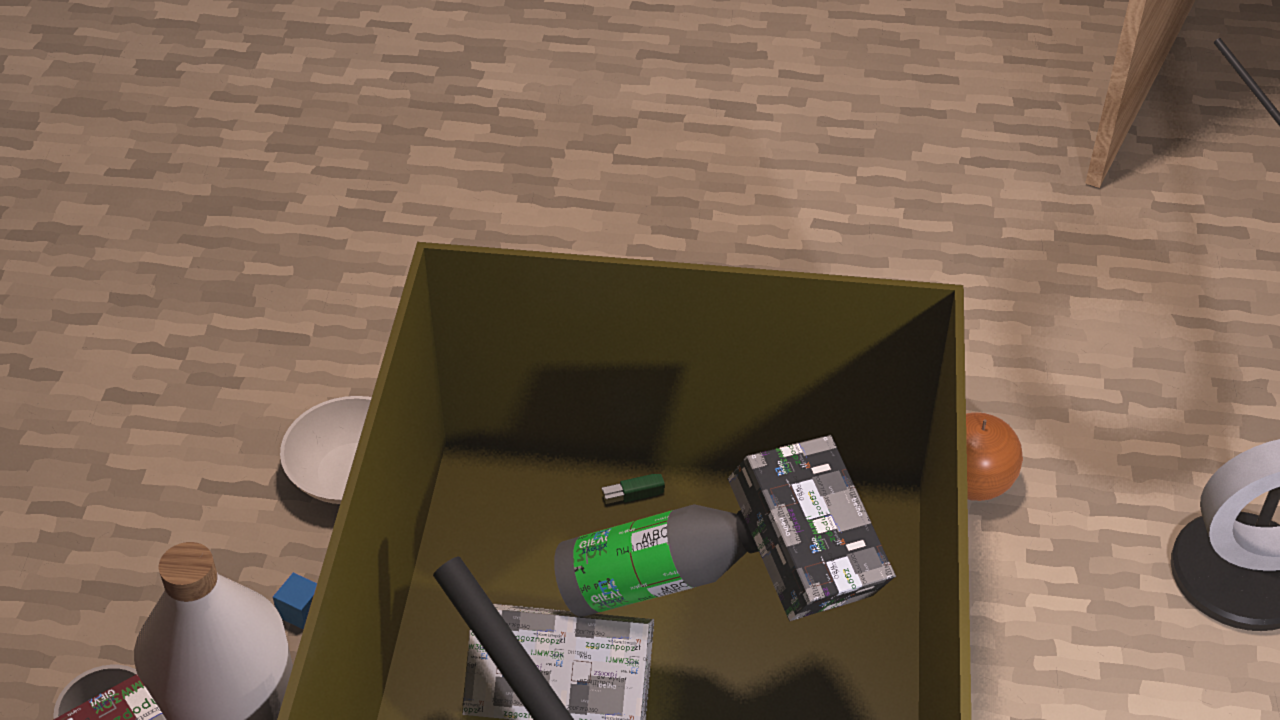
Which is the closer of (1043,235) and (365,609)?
(365,609)

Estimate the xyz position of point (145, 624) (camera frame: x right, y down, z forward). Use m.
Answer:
(-0.289, 0.155, 1.050)

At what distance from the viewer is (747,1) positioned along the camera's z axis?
1.909 metres

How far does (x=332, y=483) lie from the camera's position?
1.442 metres

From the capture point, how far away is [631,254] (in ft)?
5.366

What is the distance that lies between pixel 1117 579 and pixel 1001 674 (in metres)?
0.134

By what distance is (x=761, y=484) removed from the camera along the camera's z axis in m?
1.158

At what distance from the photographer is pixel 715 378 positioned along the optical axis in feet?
4.537

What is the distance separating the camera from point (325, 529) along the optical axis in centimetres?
141.4

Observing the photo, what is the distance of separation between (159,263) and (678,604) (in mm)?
600

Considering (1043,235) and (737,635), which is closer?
(737,635)

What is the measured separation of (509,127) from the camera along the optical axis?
69.34 inches

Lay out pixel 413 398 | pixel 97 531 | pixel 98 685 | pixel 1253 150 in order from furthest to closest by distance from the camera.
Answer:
pixel 1253 150, pixel 97 531, pixel 413 398, pixel 98 685

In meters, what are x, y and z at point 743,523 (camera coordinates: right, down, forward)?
(0.069, 0.108, 1.189)

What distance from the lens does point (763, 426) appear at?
1.416 meters

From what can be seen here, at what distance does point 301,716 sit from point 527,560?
34.5 cm

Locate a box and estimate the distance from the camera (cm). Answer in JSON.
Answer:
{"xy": [810, 527], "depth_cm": 115.4}

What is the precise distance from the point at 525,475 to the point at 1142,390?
0.528 m

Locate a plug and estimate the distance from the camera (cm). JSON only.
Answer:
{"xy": [634, 489], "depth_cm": 142.2}
